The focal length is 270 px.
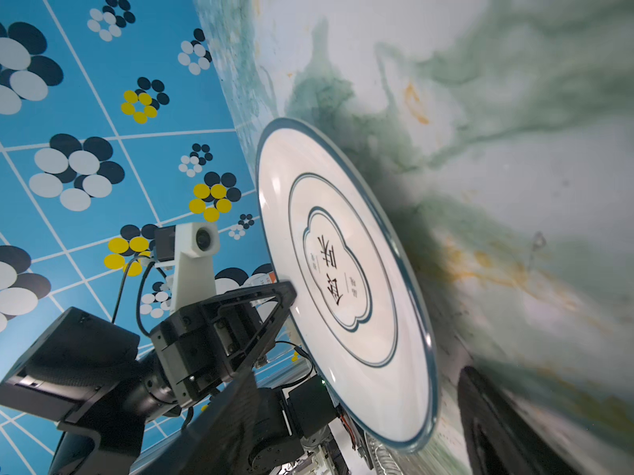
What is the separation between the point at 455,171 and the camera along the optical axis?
6.7 cm

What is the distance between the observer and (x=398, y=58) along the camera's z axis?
72 mm

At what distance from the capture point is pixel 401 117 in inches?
3.11

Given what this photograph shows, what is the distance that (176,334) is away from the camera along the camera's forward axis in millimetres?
230

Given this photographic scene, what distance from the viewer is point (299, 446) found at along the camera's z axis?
14.01 inches

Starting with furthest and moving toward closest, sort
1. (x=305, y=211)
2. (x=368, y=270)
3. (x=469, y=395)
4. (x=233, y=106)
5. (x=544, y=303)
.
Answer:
(x=233, y=106) → (x=305, y=211) → (x=368, y=270) → (x=469, y=395) → (x=544, y=303)

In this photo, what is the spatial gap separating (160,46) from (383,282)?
544mm

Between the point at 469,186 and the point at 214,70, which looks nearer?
the point at 469,186

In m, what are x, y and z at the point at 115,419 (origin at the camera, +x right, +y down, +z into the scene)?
(-0.177, 0.153, 0.273)

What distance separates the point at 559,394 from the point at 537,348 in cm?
1.2

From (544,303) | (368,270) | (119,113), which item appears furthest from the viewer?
(119,113)

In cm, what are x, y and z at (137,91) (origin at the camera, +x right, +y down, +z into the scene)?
(-28.5, -22.3, 47.4)

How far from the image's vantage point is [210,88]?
19.87 inches

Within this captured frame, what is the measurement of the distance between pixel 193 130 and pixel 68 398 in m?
0.407

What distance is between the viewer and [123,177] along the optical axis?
1.659 ft

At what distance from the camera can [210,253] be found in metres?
0.286

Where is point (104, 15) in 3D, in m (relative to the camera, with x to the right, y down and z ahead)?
(-0.306, -0.305, 0.434)

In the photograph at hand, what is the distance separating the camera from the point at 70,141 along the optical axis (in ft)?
1.537

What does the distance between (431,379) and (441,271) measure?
3.4cm

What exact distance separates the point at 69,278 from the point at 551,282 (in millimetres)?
669

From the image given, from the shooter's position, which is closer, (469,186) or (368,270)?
(469,186)

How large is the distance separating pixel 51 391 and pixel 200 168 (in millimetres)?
383

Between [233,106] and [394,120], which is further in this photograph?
[233,106]
